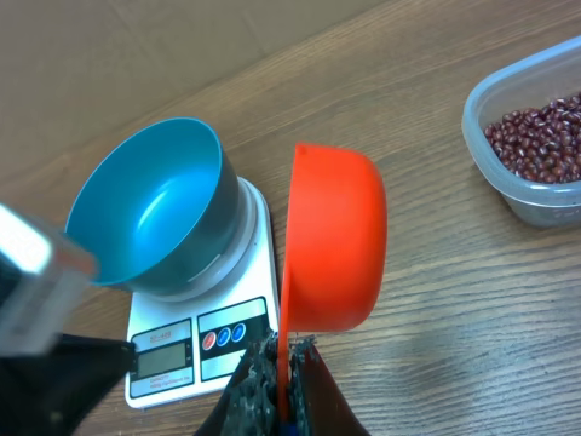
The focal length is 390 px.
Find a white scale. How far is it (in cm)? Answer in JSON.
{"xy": [191, 332], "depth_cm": 34.1}
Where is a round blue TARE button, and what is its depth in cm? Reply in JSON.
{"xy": [224, 334], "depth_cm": 32.7}
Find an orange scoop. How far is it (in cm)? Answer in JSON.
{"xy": [337, 212], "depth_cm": 9.9}
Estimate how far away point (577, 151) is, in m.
0.25
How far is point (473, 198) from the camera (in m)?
0.32
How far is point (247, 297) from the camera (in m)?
0.33
